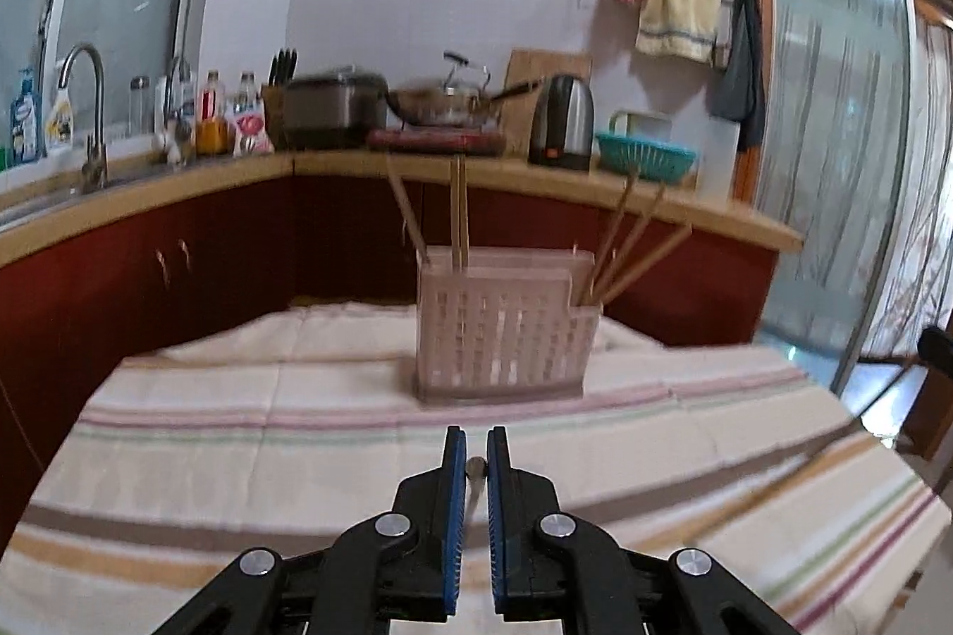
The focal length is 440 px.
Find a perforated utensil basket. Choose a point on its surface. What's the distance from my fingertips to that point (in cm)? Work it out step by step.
Where the fingertips would meet: pixel (477, 446), depth ≈ 13.1 cm
Perforated utensil basket: pixel (502, 332), depth ≈ 40.8 cm
Ahead = object depth - fingertip depth = 40.8 - 13.1 = 27.7 cm
Right of the fingertips ≈ 2.3 cm
Down from the fingertips ≈ -3.6 cm
Distance = √(ahead² + right² + down²) = √(27.7² + 2.3² + (-3.6)²) = 28.0 cm
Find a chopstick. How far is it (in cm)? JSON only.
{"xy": [588, 294], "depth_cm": 43.1}
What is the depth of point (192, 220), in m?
0.68
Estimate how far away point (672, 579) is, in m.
0.06
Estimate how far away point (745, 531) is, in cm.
29.9
